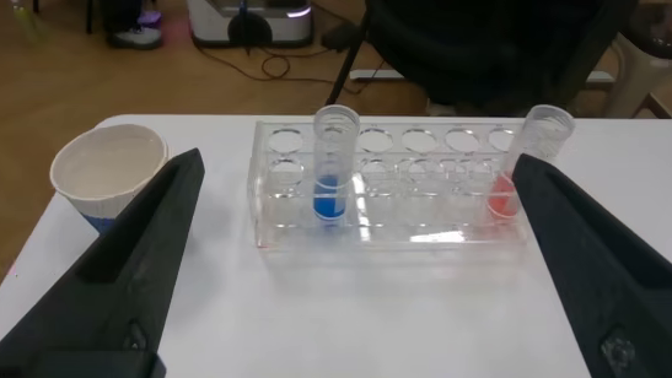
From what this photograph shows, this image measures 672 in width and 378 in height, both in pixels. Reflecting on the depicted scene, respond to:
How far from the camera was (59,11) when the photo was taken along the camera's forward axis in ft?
6.736

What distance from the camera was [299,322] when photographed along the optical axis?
296 millimetres

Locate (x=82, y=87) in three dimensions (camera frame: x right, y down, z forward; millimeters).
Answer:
(-1071, -429, 1624)

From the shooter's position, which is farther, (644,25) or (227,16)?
(227,16)

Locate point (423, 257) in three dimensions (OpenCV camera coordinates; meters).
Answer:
(0.073, 0.057, 0.337)

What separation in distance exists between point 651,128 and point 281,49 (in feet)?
5.439

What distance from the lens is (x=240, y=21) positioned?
175.6 centimetres

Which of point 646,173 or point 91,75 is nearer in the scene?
point 646,173

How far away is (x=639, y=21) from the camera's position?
3.849ft

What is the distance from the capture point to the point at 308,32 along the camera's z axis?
1880 mm

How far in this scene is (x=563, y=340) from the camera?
11.68 inches

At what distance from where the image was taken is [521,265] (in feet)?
1.103

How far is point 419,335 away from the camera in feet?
0.963

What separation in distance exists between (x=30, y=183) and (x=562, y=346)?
153.9 centimetres

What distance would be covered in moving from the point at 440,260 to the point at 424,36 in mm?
789

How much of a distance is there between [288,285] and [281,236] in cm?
4.6

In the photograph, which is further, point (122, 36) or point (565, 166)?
point (122, 36)

